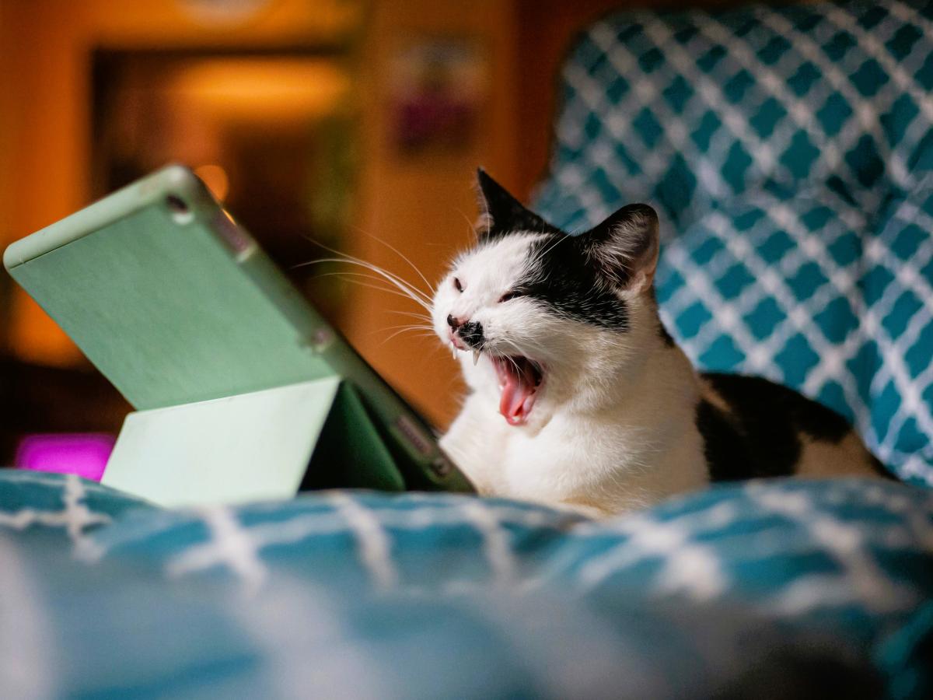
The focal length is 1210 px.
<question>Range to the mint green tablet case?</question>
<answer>Close to 53.4 cm.</answer>
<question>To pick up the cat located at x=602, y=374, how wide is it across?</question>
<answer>16.0 cm</answer>
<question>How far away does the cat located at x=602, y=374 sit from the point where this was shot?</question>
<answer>It's roughly 61.0 cm from the lens.</answer>
